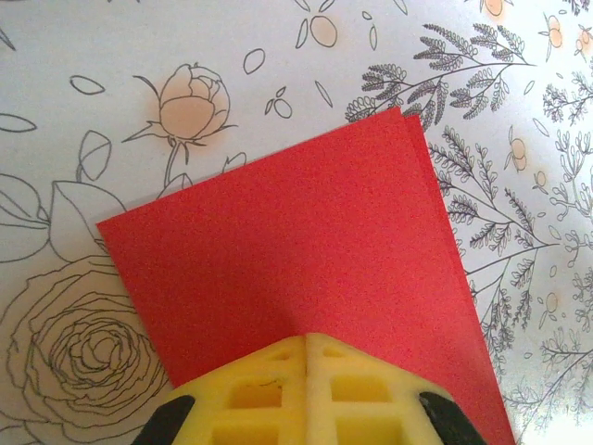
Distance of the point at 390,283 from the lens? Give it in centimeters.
~11.0 cm
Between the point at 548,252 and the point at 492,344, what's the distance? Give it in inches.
~2.1 in
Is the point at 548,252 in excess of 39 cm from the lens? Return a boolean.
False
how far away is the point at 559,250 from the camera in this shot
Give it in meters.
~0.163 m
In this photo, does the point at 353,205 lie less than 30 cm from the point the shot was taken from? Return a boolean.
True
